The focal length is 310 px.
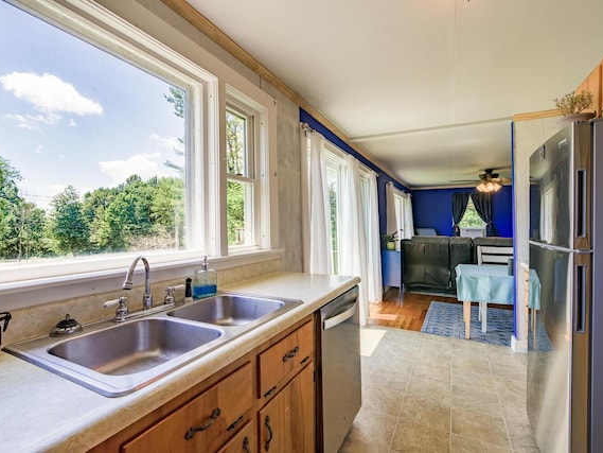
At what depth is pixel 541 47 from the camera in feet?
6.23

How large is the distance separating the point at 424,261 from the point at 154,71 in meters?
4.85

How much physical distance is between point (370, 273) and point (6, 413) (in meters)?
4.33

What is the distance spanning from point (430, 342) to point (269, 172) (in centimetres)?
236

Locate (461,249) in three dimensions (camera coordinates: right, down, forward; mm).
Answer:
(2561, 373, 4996)

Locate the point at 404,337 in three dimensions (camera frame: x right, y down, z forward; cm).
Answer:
(107, 116, 325)

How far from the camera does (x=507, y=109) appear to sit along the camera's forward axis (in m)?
2.93

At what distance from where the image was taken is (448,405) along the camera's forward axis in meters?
2.08

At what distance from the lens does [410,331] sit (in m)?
3.44

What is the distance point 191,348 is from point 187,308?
0.27 meters

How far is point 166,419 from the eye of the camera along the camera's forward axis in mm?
705

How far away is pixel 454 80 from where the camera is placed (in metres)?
2.34

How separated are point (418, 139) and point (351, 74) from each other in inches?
81.1

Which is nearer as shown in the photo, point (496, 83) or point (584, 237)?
point (584, 237)

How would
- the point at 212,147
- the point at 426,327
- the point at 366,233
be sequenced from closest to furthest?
the point at 212,147 → the point at 426,327 → the point at 366,233

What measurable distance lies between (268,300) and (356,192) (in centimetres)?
273

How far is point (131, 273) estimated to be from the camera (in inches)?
43.9

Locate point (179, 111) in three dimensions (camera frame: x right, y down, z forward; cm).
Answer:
(-64, -60, 165)

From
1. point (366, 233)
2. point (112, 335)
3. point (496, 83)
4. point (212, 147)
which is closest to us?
point (112, 335)

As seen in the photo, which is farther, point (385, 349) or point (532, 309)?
point (385, 349)

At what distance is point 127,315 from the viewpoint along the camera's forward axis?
1.15 meters

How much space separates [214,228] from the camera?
5.63 feet

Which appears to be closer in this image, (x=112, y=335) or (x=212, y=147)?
(x=112, y=335)
